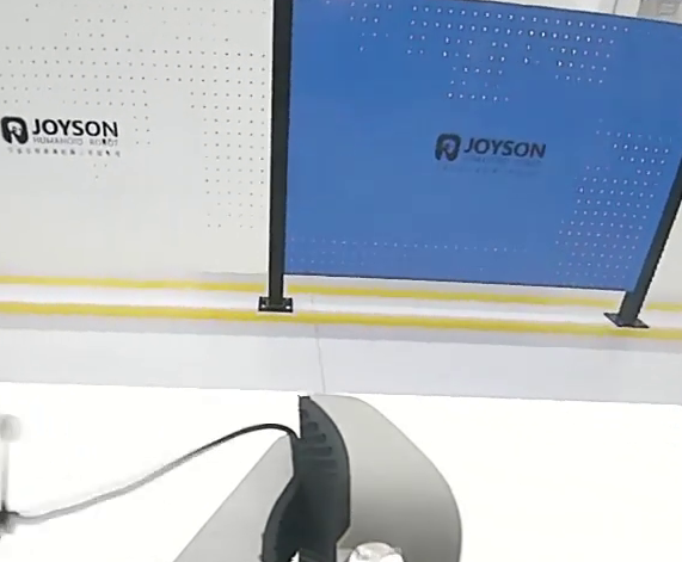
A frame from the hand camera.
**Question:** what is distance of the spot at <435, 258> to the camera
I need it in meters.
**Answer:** 2.2

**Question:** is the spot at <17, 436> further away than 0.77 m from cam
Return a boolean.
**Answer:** false

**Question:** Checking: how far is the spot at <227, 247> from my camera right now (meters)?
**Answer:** 2.1

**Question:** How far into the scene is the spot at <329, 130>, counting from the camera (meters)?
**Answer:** 2.0

